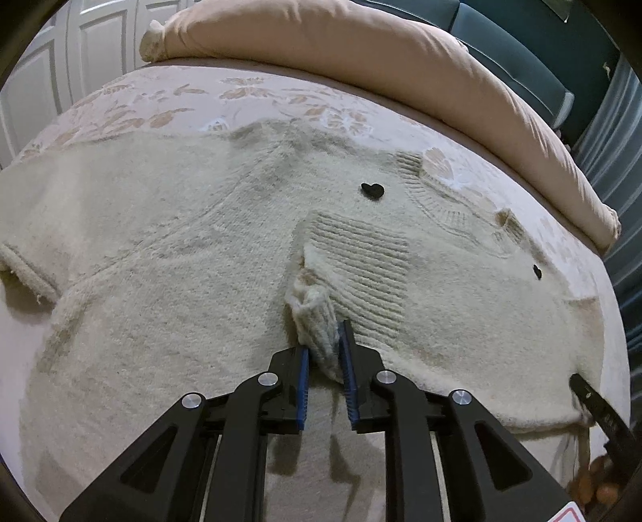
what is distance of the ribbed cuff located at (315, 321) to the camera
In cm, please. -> Close to 10.9 centimeters.
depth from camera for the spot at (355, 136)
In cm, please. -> Around 25.6 centimeters.
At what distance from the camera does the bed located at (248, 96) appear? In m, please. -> Roughly 0.262 meters from the viewpoint.
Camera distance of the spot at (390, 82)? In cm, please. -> It's 36.6 centimeters away.
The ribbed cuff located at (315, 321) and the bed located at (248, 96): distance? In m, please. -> About 0.312 meters.
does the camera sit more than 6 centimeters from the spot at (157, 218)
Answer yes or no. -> Yes
